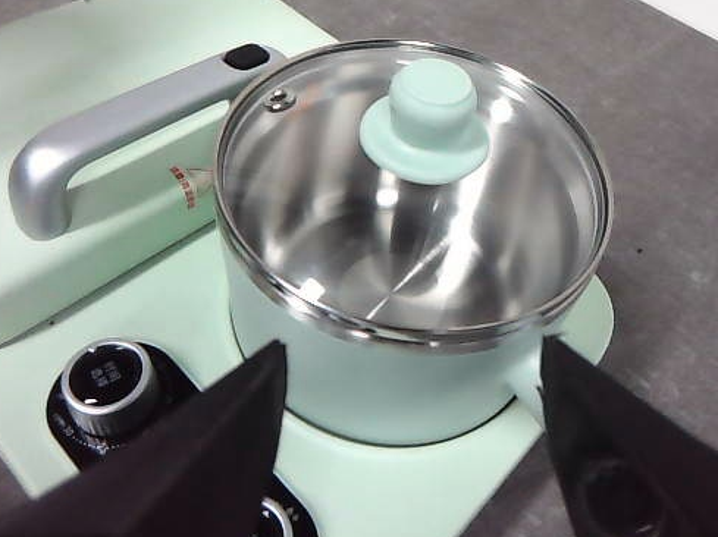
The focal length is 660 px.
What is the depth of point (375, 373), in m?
0.229
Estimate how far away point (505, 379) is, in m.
0.246
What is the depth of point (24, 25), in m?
0.375
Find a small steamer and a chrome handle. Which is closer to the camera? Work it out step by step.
Small steamer: at (386, 366), depth: about 22.4 cm
Chrome handle: at (107, 138), depth: about 27.7 cm
Comparison: 22.4 < 27.7
Closer: small steamer
